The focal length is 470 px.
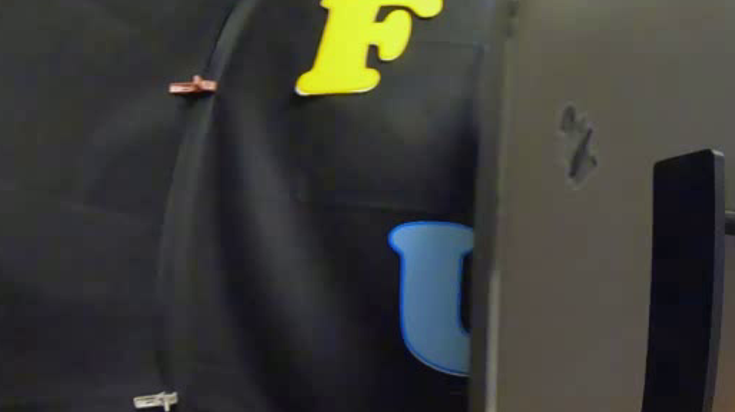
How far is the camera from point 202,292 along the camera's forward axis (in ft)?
3.147

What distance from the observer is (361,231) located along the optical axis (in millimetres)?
929

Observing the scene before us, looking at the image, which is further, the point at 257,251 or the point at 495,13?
the point at 257,251

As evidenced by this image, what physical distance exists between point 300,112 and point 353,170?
20.9cm

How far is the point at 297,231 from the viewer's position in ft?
3.144

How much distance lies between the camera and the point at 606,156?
0.238 metres

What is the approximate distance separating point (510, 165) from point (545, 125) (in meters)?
0.054

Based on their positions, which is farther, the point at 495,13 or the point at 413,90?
the point at 413,90

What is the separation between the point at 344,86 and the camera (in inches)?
39.44

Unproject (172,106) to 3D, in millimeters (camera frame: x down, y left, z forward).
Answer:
(-260, 469, 977)

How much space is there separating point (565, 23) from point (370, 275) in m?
0.695

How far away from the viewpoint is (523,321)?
0.305 m

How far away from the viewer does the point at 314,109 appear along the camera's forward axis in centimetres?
100.9

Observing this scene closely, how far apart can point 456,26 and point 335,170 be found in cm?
45.7

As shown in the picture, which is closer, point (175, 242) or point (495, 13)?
point (495, 13)

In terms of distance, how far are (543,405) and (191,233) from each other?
0.891 meters

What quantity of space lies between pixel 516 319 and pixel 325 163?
2.349 feet

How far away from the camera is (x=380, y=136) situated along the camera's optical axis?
958mm

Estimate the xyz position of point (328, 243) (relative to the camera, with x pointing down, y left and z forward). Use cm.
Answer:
(8.5, 8.1, 94.0)

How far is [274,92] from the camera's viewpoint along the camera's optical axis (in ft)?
3.415

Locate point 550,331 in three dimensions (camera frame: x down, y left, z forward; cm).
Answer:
(9.4, -11.7, 27.1)
